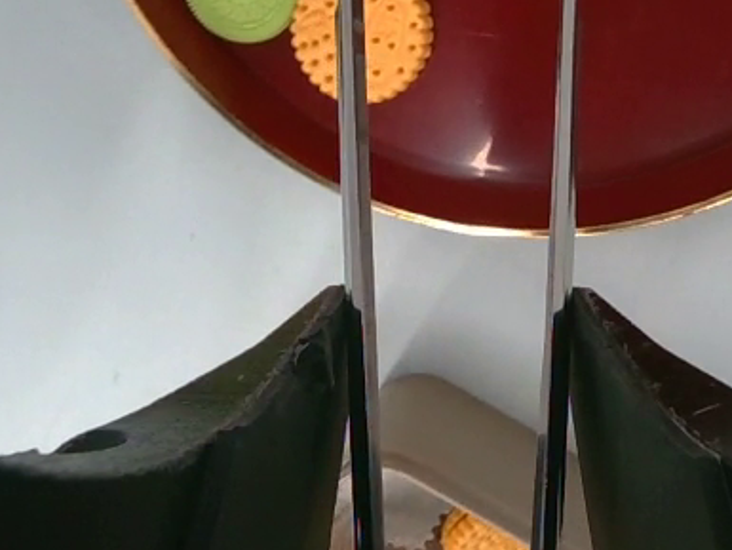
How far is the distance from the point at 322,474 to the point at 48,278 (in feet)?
0.825

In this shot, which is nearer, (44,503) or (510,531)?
(44,503)

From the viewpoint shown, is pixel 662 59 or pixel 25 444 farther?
pixel 25 444

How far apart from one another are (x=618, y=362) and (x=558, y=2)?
168 millimetres

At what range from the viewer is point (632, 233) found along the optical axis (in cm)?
25.3

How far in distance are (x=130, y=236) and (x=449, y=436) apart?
151 millimetres

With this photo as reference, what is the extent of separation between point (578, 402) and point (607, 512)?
25mm

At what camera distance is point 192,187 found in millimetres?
298

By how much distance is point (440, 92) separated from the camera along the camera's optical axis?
25.1cm

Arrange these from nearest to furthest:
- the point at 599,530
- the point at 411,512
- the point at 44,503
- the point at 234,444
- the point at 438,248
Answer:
the point at 44,503, the point at 234,444, the point at 599,530, the point at 438,248, the point at 411,512

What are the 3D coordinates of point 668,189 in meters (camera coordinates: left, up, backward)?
(-0.097, 0.027, -0.227)

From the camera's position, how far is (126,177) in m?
0.305

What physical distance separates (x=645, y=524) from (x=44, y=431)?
33.4 centimetres

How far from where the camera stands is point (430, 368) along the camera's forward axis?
0.966 feet

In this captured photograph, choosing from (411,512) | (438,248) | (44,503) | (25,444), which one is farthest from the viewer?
(25,444)

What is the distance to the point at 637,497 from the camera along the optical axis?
0.086 m

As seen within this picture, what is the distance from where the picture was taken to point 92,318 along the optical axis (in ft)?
1.094

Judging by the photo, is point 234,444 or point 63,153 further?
point 63,153

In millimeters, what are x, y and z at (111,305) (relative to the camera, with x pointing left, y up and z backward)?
(105, -12, -328)

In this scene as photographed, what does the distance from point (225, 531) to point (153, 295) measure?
25.8cm

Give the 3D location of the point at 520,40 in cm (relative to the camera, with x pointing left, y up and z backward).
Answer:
(-5.1, 7.8, -23.8)

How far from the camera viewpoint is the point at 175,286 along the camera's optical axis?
1.036 feet

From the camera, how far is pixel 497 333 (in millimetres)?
281
